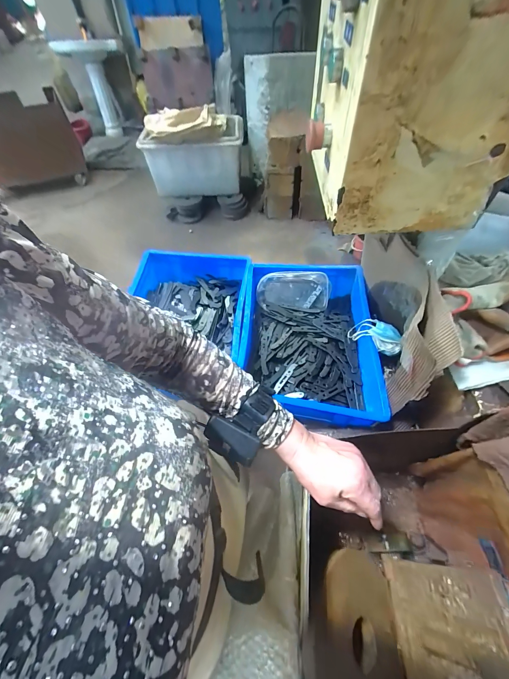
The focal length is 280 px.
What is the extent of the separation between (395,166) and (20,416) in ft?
1.360

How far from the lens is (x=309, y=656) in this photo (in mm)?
326

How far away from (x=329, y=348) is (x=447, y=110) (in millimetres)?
476

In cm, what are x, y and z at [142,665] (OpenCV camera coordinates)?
(-5.8, 16.8, 14.4)

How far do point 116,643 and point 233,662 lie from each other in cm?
38.6

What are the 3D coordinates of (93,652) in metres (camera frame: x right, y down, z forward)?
(-0.077, 0.151, 0.135)

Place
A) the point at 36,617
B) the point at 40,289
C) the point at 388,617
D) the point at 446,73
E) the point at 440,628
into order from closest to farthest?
the point at 36,617
the point at 40,289
the point at 446,73
the point at 440,628
the point at 388,617

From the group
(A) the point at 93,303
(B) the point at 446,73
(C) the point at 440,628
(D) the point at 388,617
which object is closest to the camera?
(A) the point at 93,303

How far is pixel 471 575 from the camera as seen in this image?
32.7 cm

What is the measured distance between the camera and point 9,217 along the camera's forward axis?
0.180 meters

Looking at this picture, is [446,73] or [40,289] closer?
[40,289]

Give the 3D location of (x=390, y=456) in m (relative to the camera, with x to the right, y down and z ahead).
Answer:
(0.252, 0.217, 0.511)

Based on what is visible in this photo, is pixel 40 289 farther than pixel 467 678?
No

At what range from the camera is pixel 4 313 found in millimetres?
161

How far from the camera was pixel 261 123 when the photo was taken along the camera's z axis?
2.036m

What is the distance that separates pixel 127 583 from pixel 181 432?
0.291 ft

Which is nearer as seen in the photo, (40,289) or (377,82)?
(40,289)

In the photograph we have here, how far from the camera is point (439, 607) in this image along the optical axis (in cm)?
35.4

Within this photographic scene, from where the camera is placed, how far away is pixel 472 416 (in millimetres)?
412

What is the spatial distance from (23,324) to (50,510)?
104 mm

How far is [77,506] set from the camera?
0.152 metres

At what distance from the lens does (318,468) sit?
33.9cm

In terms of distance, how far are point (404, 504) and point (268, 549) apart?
26.9 centimetres
